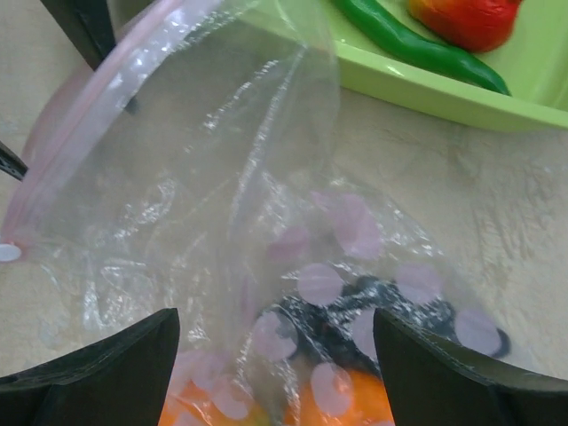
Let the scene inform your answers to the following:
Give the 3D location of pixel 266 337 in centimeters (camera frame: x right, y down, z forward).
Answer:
(-1.1, 8.2, 25.2)

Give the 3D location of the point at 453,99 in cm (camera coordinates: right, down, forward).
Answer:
(9.5, -6.4, 21.8)

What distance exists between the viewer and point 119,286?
0.255 metres

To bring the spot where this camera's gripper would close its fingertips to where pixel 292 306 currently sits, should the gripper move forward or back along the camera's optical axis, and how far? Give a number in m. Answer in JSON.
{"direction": "forward", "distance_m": 0.108}

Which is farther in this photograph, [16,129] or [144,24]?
[16,129]

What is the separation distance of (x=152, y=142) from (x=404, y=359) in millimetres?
218

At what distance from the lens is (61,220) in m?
0.253

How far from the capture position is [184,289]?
10.10 inches

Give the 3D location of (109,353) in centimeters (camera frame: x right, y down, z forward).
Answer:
(-4.1, 3.3, 9.0)

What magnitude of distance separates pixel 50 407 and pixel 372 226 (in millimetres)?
230

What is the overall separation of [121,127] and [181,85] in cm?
5.0

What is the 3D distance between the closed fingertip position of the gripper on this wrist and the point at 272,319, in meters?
0.112

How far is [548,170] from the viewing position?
0.919 ft

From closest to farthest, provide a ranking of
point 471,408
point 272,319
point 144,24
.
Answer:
point 471,408 < point 144,24 < point 272,319

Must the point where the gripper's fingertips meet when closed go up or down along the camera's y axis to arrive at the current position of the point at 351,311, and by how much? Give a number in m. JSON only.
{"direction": "down", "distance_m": 0.026}

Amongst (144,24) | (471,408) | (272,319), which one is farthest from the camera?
(272,319)

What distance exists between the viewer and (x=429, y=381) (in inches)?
3.58

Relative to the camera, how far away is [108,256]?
0.256 m

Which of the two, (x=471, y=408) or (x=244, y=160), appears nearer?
(x=471, y=408)

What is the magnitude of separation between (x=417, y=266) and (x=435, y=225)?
0.032m

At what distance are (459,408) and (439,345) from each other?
25mm

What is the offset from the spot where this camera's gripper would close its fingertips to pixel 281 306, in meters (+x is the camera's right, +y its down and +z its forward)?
(0.002, 0.024, 0.109)

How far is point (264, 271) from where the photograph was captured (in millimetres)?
260

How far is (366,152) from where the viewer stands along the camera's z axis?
0.274 metres

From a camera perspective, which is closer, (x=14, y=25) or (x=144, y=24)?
(x=144, y=24)

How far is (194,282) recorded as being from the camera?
0.257 meters

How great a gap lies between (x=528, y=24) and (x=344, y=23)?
0.137 metres
